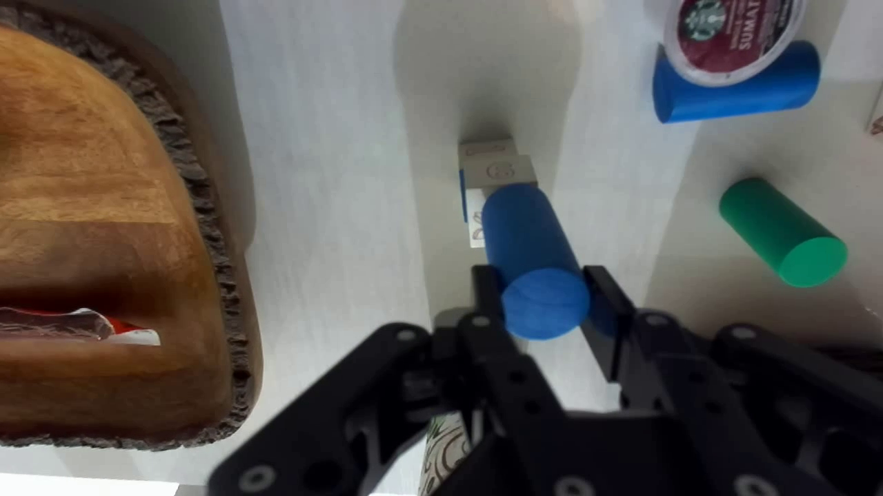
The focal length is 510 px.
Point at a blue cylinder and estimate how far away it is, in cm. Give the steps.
Pixel: (532, 259)
Edge pixels: (497, 270), (572, 250)
Apparent size = sqrt((572 - 497)**2 + (270 - 250)**2) = 78 px
Physical size ~ 2.6 cm
Distance = focal length * physical size / apparent size = 510 * 2.6 / 78 = 17.0 cm
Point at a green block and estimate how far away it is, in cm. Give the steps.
Pixel: (792, 242)
Edge pixels: (726, 192), (833, 276)
Apparent size = sqrt((833 - 726)**2 + (276 - 192)**2) = 136 px
Physical size ~ 6.4 cm
Distance = focal length * physical size / apparent size = 510 * 6.4 / 136 = 24.0 cm
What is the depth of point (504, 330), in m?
0.125
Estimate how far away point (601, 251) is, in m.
0.294
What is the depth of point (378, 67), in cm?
23.8
